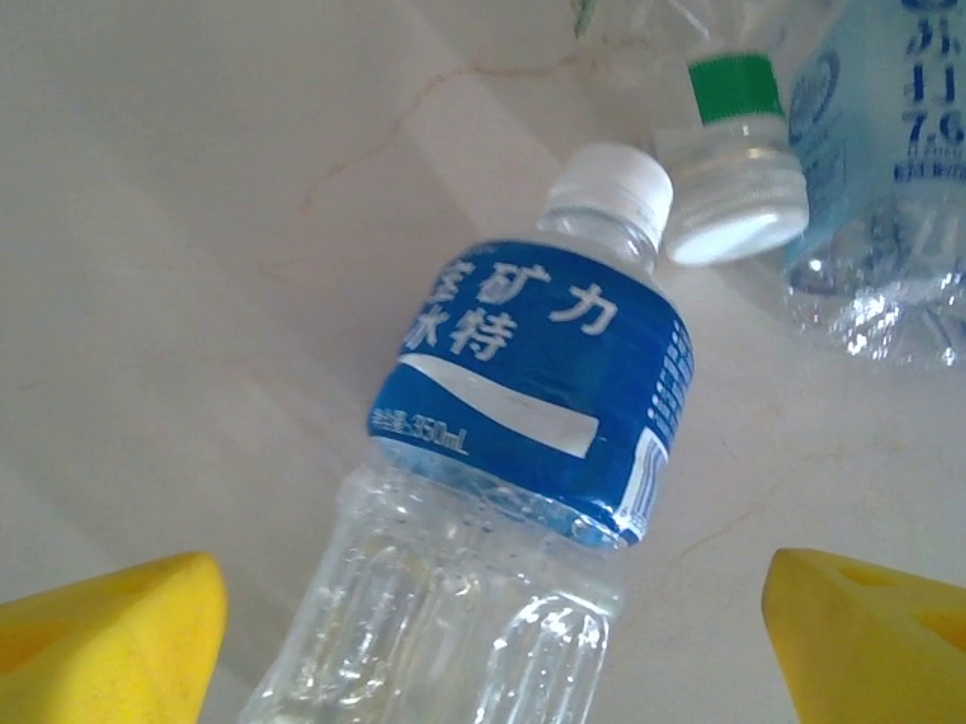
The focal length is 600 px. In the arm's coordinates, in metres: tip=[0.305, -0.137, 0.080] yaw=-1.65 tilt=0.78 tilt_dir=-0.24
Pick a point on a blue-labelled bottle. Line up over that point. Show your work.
Blue-labelled bottle: at (530, 392)
Spot straight below the gripper: (489, 581)
Gap right in the picture ≈ 0.007 m
Gap up in the picture ≈ 0.032 m
Picture right, in the arm's axes = (cos(yaw), sin(yaw)) = (cos(-1.65), sin(-1.65)) = (-0.079, -0.997)
Picture up, in the arm's axes = (-sin(yaw), cos(yaw)) = (0.997, -0.079)
Move = gap right × picture right + gap up × picture up = 0.007 × (-0.079, -0.997) + 0.032 × (0.997, -0.079) = (0.031, -0.010) m
Goal = tip + move = (0.305, -0.137) + (0.031, -0.010) = (0.336, -0.147) m
Distance to move = √(0.031² + (-0.010)²) = 0.033 m
Lined up to begin with (within 0.02 m)? 0.033 ≥ 0.02, so no
